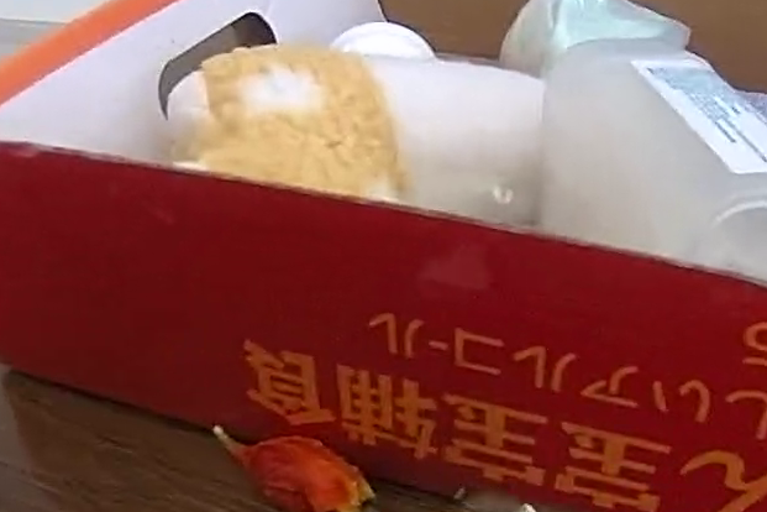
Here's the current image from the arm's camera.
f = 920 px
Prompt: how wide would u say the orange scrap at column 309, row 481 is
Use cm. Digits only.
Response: 1.6

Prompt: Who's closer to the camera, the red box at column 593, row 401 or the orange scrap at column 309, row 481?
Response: red box

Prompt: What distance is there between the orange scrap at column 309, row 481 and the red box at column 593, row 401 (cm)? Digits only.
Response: 6.2

